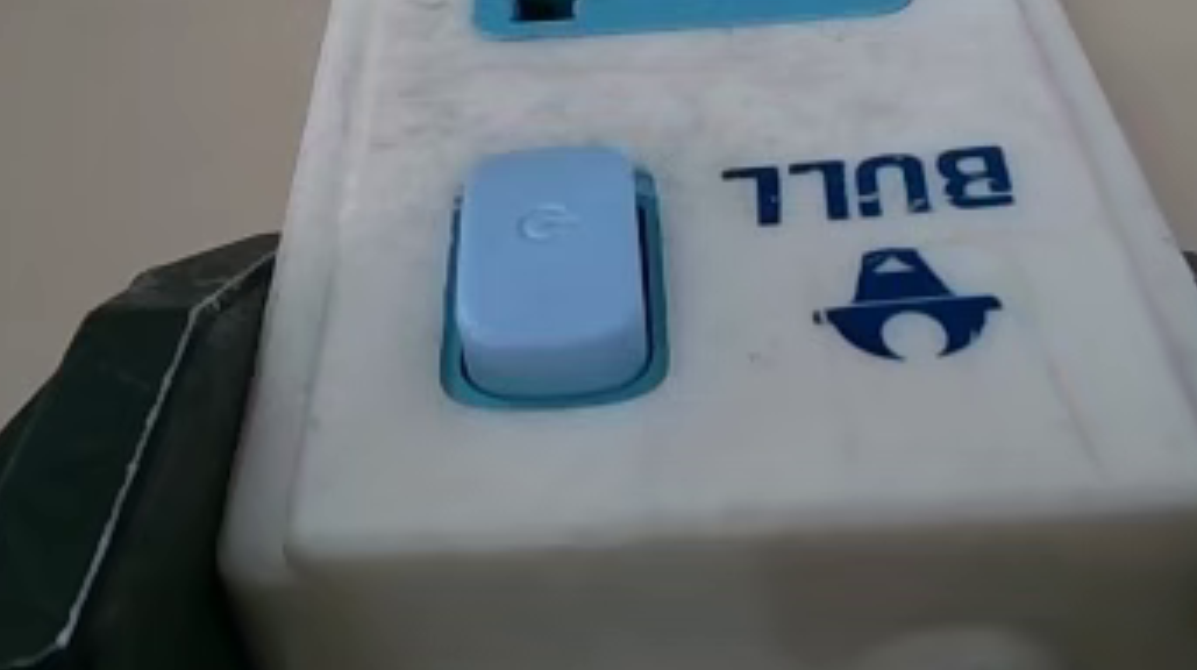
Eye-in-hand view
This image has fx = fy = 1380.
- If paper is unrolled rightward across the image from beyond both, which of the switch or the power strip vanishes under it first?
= the switch
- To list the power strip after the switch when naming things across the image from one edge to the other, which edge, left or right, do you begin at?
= left
